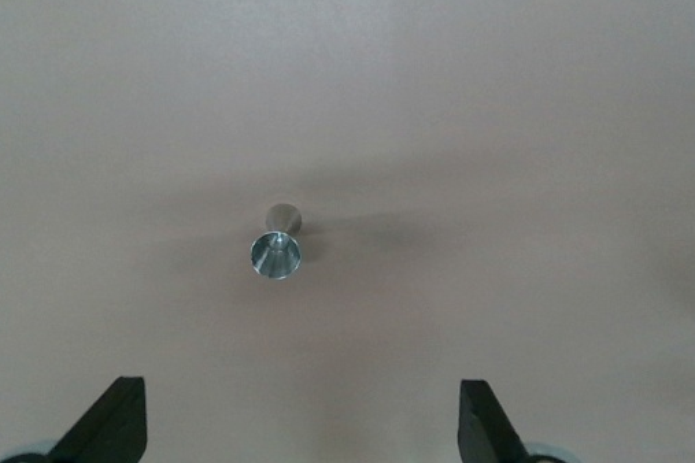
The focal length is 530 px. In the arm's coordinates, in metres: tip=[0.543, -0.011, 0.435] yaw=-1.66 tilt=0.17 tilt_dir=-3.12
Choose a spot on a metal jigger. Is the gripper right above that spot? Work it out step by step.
Metal jigger: pixel (276, 252)
Where the gripper would land: (321, 140)
Error right in the image ≈ -0.044 m
Error up in the image ≈ -0.088 m
Image right, in the arm's axes = (cos(yaw), sin(yaw)) = (cos(-1.66), sin(-1.66)) = (-0.089, -0.996)
Image up, in the arm's axes = (-sin(yaw), cos(yaw)) = (0.996, -0.089)
Move = error right · image right + error up · image up = -0.044 · (-0.089, -0.996) + (-0.088) · (0.996, -0.089) = (-0.084, 0.052) m
Goal = tip + move = (0.543, -0.011) + (-0.084, 0.052) = (0.459, 0.041) m
Length of the move = √((-0.084)² + 0.052²) = 0.099 m
Lined up (within 0.02 m)? 0.099 ≥ 0.02, so no
